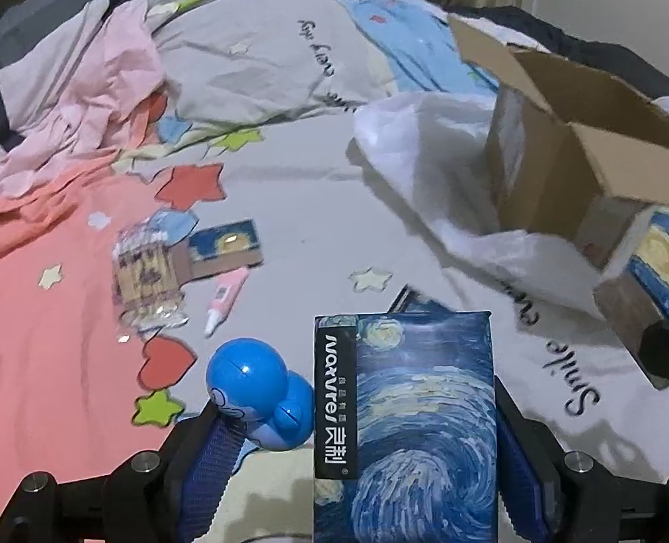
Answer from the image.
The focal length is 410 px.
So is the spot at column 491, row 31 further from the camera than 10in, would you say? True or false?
true

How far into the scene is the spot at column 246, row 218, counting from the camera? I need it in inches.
15.8in from the camera.

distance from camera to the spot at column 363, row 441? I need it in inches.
Maybe 3.4in.

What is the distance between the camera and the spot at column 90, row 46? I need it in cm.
It's about 48.3cm away.

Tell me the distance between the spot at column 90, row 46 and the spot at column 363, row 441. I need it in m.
Looks like 0.683m.

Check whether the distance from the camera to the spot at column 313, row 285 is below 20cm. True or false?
false

